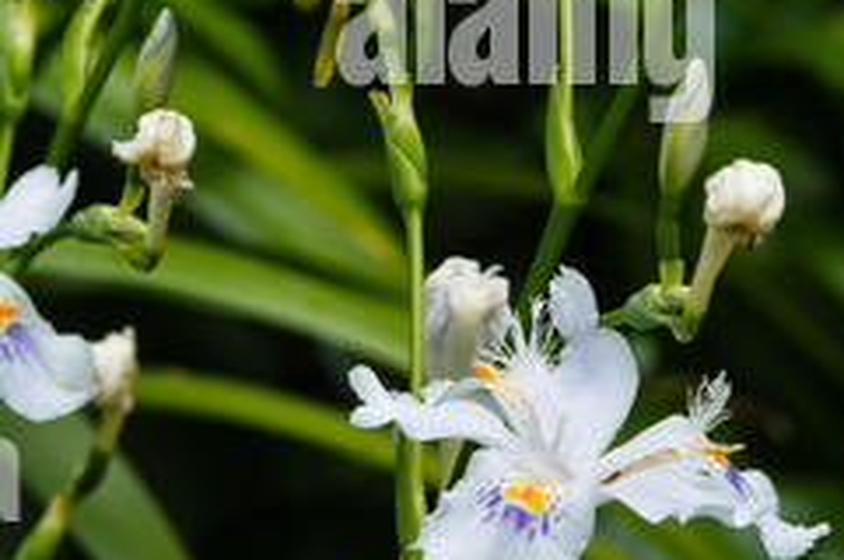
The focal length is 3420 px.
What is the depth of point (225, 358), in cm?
60.6
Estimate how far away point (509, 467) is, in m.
0.344
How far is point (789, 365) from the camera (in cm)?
66.6
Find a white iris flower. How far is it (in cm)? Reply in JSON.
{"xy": [565, 456], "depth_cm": 34.7}
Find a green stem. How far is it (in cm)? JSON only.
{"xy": [632, 82], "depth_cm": 34.7}
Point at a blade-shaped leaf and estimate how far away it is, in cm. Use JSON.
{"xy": [243, 295], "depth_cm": 48.9}
